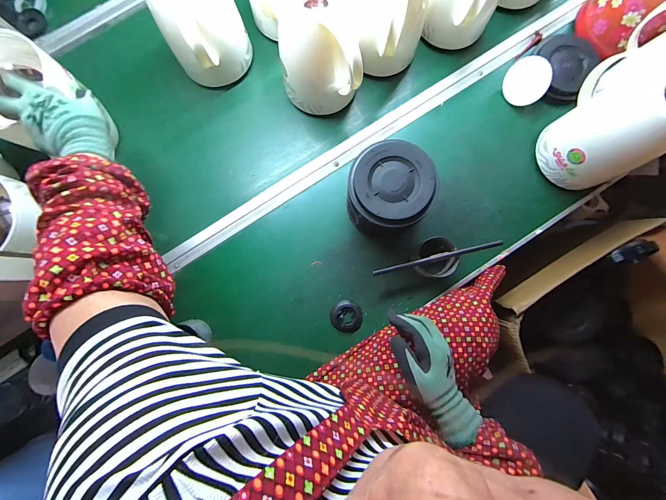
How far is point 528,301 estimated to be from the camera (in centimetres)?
64.3

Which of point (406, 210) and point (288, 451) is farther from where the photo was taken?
point (406, 210)

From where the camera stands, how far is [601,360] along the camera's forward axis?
0.789 m

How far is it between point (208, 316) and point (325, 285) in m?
0.237

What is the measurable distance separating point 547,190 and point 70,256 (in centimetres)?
80.5

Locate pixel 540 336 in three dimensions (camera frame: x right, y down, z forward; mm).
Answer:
(511, 212, 709)

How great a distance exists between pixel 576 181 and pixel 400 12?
472mm

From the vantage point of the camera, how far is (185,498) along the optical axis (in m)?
0.157

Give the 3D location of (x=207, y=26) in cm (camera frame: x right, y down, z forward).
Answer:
(-22.5, -40.1, 51.8)

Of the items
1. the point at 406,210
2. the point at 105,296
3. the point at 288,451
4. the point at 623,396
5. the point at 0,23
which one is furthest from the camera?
the point at 623,396

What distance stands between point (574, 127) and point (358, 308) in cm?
53.2

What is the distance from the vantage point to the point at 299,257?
1.925 feet

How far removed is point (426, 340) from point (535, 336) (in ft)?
1.516

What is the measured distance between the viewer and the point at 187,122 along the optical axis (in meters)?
0.640

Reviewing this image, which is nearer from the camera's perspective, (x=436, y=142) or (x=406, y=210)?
(x=406, y=210)

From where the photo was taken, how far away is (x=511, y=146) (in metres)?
0.631

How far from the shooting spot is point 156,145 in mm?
627

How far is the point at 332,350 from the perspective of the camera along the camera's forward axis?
1.887ft

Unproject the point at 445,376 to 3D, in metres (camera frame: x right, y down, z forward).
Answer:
(0.161, 0.180, 0.412)

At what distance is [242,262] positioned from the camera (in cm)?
58.7

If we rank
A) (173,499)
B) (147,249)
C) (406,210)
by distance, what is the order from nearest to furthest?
(173,499)
(147,249)
(406,210)

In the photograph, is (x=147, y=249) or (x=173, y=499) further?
(x=147, y=249)

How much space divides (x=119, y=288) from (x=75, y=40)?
71.2cm
